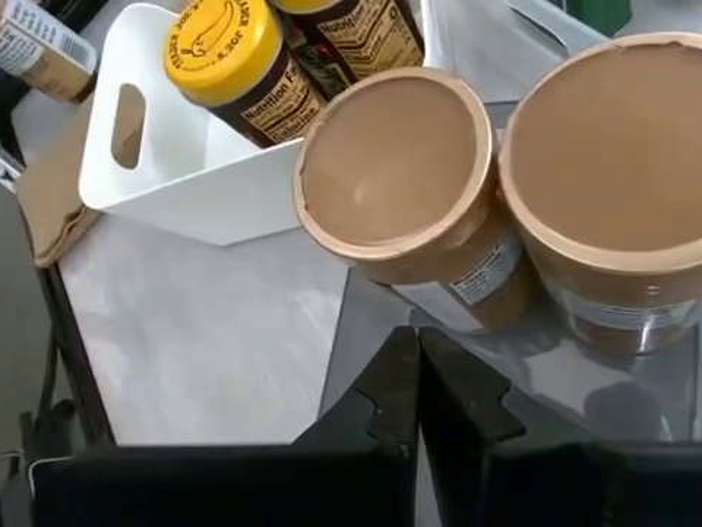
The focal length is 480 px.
Distance of pixel (x=262, y=429) from camera < 60 cm? (Y/N)

Y

Do you think pixel (x=253, y=91) or pixel (x=622, y=191) is closer to the camera?

pixel (x=622, y=191)

How much distance separates the camera from pixel (x=53, y=63)? [cm]

~41.2 cm

What distance is pixel (x=689, y=382) from the camera at? [cm]

~17.4 cm

What's the distance from my viewpoint to pixel (x=138, y=375)? [cm]

~31.7 cm

What's the spatial distance between pixel (x=253, y=91) and pixel (x=689, y=382)? [cm]

~20.0 cm

Depth of pixel (x=538, y=445) from the viewer? [cm]

~5.6 cm

